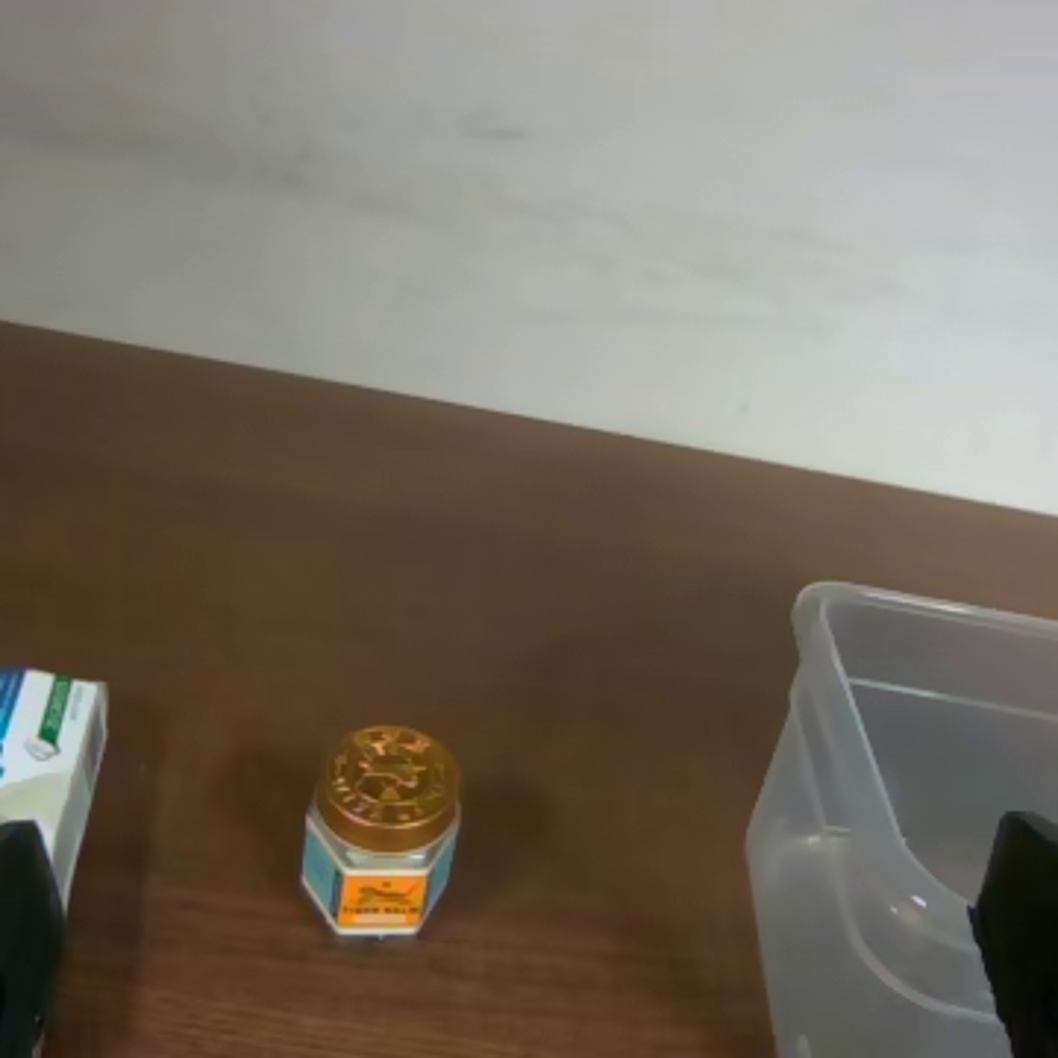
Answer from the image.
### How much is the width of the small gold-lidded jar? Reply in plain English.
Width-wise, the small gold-lidded jar comes in at 4.1 cm.

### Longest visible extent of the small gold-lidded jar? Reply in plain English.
The longest visible dimension of the small gold-lidded jar is 5.8 cm.

